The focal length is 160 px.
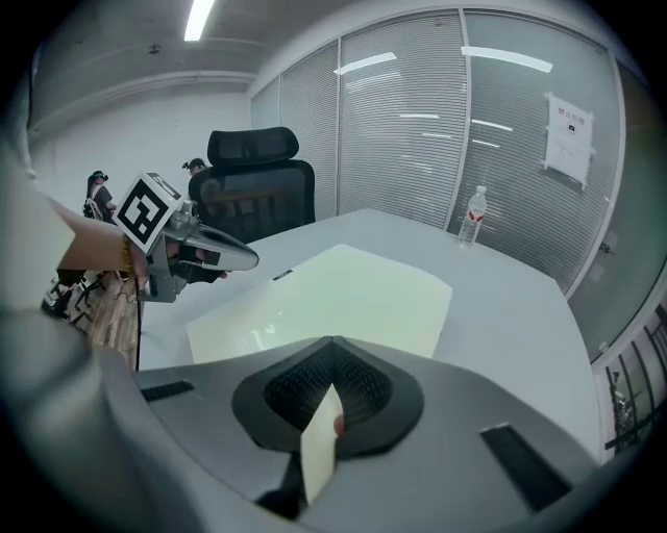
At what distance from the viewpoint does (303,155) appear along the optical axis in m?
1.60

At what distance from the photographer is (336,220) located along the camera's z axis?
2.200 ft

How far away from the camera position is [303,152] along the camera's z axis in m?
1.57

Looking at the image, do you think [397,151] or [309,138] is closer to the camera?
[397,151]

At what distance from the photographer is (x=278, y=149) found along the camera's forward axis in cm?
51.7

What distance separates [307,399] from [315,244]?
1.390 feet

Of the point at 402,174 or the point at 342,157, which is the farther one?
the point at 342,157

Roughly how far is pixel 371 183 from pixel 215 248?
133.8 centimetres

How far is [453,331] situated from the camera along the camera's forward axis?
0.716 feet

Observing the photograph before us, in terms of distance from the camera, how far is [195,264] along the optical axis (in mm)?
158

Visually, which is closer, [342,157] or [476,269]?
[476,269]

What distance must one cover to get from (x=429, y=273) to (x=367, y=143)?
4.089 feet

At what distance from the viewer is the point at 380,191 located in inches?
47.69

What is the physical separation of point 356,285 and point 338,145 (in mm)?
1532

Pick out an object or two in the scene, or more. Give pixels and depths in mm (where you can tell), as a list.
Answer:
- black office chair (255,193): 531 mm
- water bottle (475,216)
- binder (334,298): 212 mm

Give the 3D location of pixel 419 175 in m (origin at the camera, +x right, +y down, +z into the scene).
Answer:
(0.596, -0.620, 0.954)

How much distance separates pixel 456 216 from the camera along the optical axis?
0.89 meters

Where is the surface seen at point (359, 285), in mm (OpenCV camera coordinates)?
(36, 34, 233)
